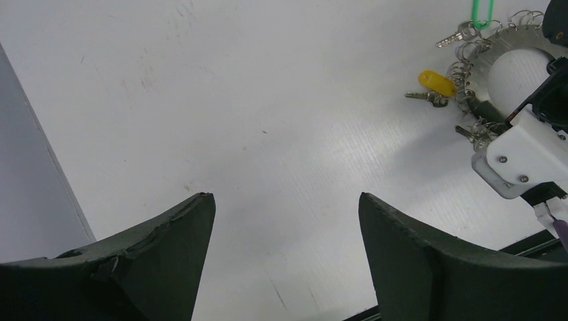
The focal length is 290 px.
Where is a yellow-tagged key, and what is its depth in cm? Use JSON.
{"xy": [433, 80], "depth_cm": 36.5}
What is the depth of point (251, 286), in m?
0.404
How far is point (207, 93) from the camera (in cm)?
40.7
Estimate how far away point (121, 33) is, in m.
0.423
